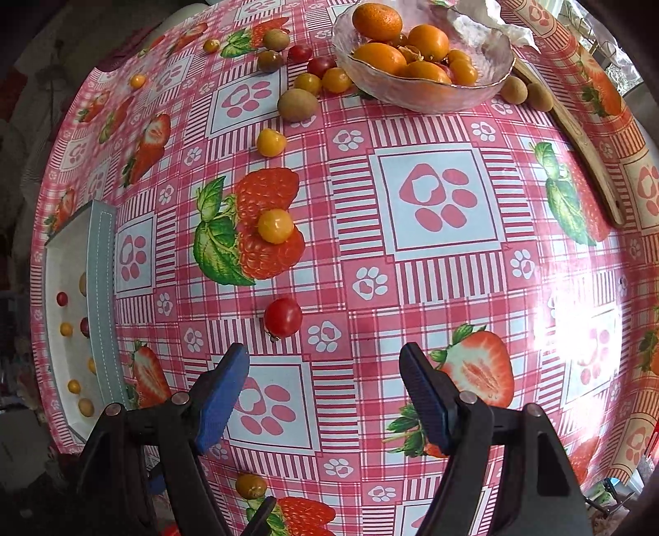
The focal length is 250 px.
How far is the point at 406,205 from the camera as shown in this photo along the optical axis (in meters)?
0.140

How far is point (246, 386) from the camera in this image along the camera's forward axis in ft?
0.510

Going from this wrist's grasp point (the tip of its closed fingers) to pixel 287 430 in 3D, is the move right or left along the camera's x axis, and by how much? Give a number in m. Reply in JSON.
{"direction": "left", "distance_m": 0.025}

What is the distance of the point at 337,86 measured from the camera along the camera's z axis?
141mm

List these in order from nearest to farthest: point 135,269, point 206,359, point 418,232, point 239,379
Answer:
point 239,379 < point 418,232 < point 206,359 < point 135,269

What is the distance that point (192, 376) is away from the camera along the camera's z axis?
167 mm

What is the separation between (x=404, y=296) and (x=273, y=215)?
0.286 ft

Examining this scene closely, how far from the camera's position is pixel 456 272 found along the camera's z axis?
0.131 metres

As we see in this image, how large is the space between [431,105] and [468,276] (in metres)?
0.105

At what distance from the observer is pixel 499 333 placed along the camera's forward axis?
0.401 ft

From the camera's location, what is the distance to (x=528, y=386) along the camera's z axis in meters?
0.114

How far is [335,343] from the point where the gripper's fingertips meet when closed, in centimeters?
1.6

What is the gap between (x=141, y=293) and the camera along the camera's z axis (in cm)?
18.3

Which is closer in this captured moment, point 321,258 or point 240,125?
point 321,258

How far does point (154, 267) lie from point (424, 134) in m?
0.231

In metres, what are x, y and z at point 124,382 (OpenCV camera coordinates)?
(-0.206, 0.105, 0.186)

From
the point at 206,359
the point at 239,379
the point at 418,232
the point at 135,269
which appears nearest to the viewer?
the point at 239,379

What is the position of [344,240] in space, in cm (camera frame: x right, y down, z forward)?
(1.2, -2.4, 14.6)

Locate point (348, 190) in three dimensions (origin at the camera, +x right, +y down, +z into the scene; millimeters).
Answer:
(15, -55, 147)

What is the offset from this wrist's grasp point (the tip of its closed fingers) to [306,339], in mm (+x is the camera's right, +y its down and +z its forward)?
(-11, -2, 19)

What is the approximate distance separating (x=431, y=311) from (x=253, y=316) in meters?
0.108

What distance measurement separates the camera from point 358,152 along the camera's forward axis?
0.147 m

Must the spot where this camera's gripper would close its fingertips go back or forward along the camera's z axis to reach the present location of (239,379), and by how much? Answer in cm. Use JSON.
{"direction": "back", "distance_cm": 3.2}

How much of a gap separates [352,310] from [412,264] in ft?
0.141

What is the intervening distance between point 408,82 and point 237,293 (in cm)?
16.3

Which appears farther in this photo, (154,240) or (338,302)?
(154,240)

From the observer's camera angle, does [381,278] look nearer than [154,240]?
Yes
